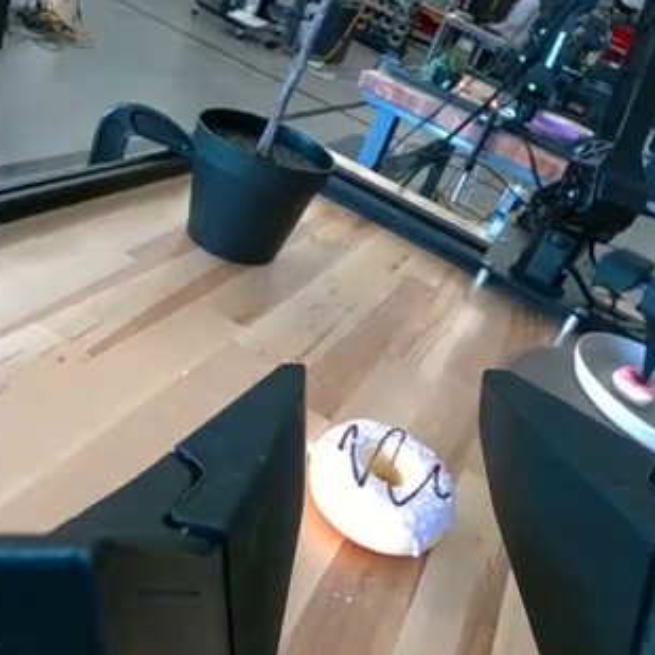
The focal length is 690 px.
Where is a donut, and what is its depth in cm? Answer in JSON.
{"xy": [380, 488], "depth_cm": 37.2}
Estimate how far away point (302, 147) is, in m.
0.632
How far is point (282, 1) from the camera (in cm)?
524.9
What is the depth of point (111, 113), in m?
0.706
